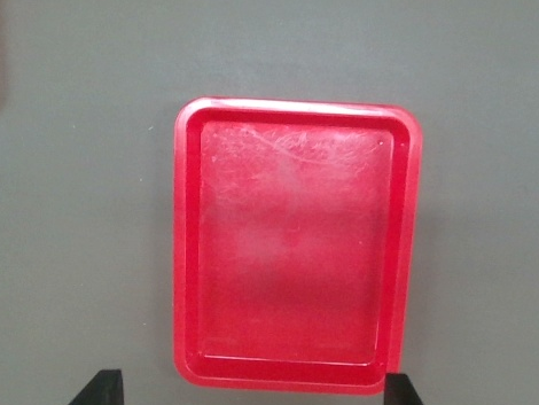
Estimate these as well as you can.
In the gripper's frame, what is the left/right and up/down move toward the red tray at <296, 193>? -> I'd say 2.5 centimetres right and 5.1 centimetres up.
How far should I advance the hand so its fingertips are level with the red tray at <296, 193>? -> About 35.4 centimetres, forward only.
